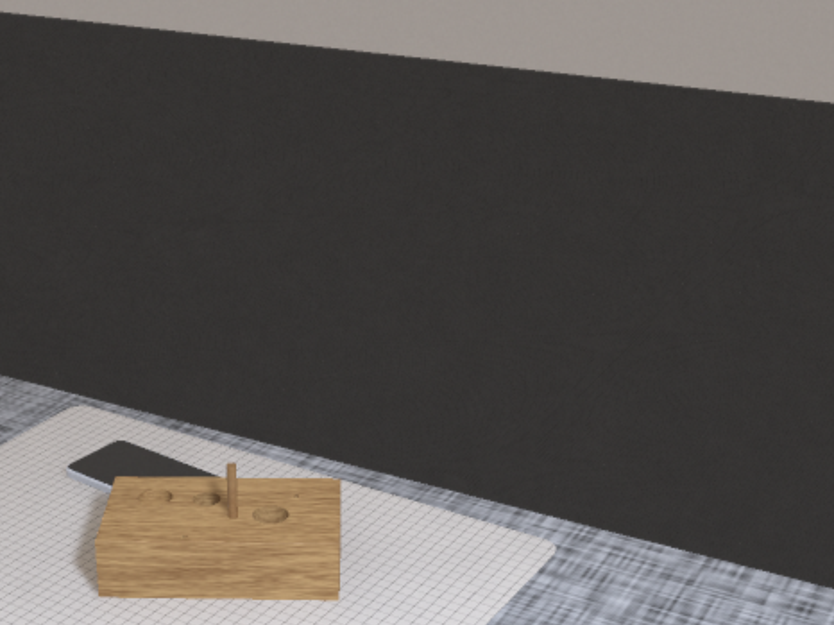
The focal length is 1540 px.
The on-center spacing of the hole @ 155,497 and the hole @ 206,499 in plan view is 38 millimetres.
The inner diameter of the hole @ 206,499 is 21 millimetres.
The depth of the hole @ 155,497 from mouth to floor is 9 millimetres.
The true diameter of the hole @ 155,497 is 26 millimetres.
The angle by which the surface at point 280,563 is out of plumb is 0°.
